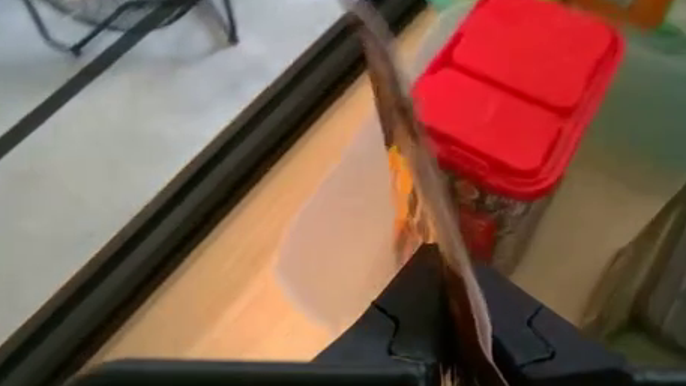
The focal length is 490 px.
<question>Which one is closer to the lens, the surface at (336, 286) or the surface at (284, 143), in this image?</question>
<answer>surface at (336, 286)</answer>
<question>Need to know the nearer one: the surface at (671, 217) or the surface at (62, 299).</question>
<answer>surface at (671, 217)</answer>
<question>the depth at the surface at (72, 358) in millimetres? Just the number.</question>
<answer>201</answer>
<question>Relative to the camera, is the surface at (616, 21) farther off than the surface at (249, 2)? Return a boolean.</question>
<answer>false</answer>
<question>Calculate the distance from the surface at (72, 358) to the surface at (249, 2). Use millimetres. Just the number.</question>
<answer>1522</answer>
